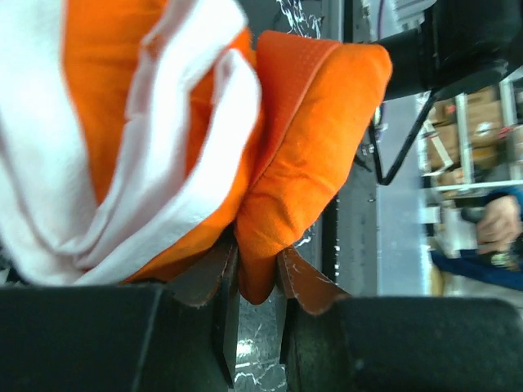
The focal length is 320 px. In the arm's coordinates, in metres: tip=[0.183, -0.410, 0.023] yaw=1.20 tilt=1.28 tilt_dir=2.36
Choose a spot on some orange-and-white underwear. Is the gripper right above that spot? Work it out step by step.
Orange-and-white underwear: pixel (302, 156)
Going straight down, the gripper lands at: (239, 241)
Error right in the picture ~ -0.033 m (measured parallel to the ground, though from here the point appears right of the landing spot)
Error up in the picture ~ 0.024 m
Picture right, in the arm's axes = (cos(yaw), sin(yaw)) = (cos(1.20), sin(1.20)) = (0.362, 0.932)
Picture up, in the arm's axes = (-sin(yaw), cos(yaw)) = (-0.932, 0.362)
Move = error right * picture right + error up * picture up = -0.033 * (0.362, 0.932) + 0.024 * (-0.932, 0.362) = (-0.034, -0.022) m
Goal = tip + move = (0.183, -0.410) + (-0.034, -0.022) = (0.149, -0.432) m
Distance to move = sqrt((-0.034)**2 + (-0.022)**2) = 0.040 m
Lined up (within 0.02 m)? 0.040 >= 0.02, so no
